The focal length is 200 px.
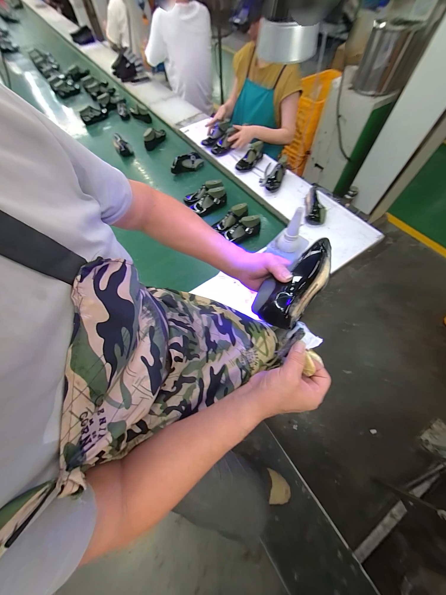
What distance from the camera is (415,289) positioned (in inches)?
63.67

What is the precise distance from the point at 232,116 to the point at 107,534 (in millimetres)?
1753

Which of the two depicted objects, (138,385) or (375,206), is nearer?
(138,385)

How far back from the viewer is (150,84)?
172.9 cm

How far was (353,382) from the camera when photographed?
128.4 cm

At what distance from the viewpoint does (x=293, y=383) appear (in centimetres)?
27.7

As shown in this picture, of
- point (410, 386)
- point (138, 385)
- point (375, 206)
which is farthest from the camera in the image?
point (375, 206)

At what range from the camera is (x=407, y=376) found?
130.3 cm

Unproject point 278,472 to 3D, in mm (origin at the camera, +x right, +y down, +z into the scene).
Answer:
(229, 721, 839)

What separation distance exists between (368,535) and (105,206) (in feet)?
5.32

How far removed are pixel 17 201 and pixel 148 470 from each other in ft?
1.10

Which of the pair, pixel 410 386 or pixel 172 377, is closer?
pixel 172 377

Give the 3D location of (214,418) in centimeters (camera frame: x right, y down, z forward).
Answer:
(-1.2, 17.7, 29.7)

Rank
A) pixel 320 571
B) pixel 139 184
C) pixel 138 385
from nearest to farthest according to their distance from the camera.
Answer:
pixel 138 385 < pixel 139 184 < pixel 320 571

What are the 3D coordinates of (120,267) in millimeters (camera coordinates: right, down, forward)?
(-127, -37, 252)

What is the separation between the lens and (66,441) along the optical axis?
0.575 ft

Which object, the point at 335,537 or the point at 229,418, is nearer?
the point at 229,418

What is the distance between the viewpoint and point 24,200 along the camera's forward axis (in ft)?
0.55

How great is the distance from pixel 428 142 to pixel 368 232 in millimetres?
1017

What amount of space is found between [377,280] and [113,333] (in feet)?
6.40

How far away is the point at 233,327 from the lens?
56.0 cm

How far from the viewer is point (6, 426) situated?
0.14 m

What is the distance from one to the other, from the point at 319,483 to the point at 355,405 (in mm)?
465
